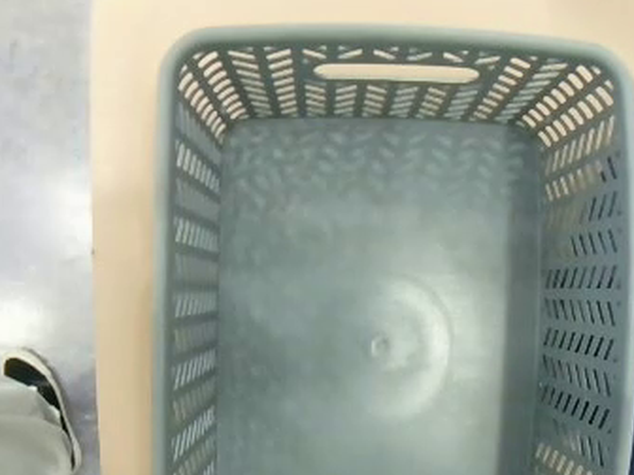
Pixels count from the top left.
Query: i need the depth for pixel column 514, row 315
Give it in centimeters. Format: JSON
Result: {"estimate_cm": 41.2}
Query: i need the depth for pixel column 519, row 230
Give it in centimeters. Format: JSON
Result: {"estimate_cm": 41.4}
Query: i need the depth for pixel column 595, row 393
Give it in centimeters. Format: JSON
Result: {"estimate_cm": 32.1}
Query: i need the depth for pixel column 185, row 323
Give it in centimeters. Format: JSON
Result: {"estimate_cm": 33.5}
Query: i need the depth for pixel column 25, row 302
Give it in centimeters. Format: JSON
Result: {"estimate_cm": 125.7}
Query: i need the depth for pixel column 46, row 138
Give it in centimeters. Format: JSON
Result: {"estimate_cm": 128.3}
